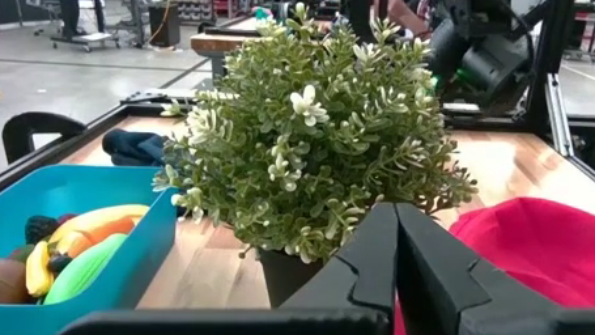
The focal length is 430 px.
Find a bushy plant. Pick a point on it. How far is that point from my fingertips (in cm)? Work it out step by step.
Where the fingertips would meet: pixel (401, 225), depth ≈ 11.0 cm
Bushy plant: pixel (323, 143), depth ≈ 22.5 cm
Forward = object depth − fingertip depth = 22.5 − 11.0 = 11.5 cm
Right of the fingertips ≈ -3.1 cm
Down from the fingertips ≈ -2.3 cm
Straight-line distance = √(forward² + right² + down²) = √(11.5² + (-3.1)² + (-2.3)²) = 12.1 cm
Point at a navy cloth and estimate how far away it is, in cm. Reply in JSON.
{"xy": [131, 147], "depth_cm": 53.9}
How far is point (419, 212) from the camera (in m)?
0.099
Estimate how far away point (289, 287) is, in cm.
28.1
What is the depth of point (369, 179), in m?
0.224
